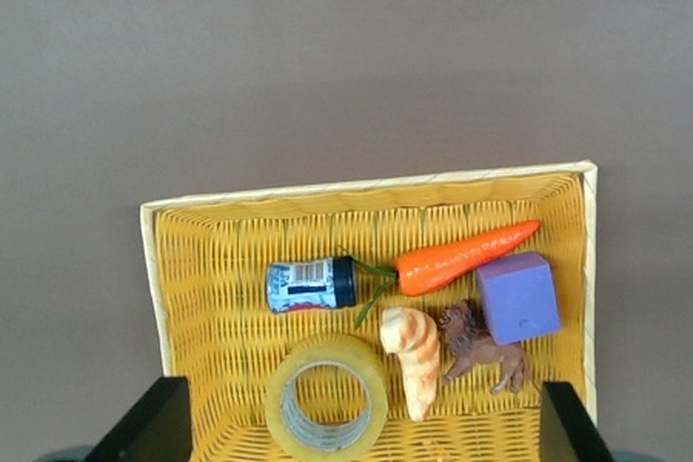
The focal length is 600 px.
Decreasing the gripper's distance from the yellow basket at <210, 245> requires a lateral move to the left.
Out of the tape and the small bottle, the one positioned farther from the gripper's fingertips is the tape.
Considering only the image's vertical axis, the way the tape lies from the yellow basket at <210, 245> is down.
